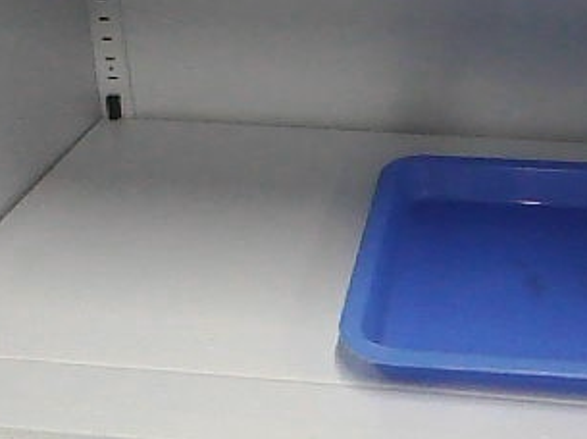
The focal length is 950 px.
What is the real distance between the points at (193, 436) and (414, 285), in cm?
19.3
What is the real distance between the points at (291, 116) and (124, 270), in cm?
28.0
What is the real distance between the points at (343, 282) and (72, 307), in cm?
18.8
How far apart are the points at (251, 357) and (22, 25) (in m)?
0.36
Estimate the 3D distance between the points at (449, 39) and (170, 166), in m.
0.28
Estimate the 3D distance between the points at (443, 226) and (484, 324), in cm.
12.6
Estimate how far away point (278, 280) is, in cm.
68.3
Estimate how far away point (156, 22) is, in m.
0.90
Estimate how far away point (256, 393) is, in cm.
57.6
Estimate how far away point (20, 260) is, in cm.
70.9
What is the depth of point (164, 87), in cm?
92.5
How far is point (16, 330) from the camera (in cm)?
63.5
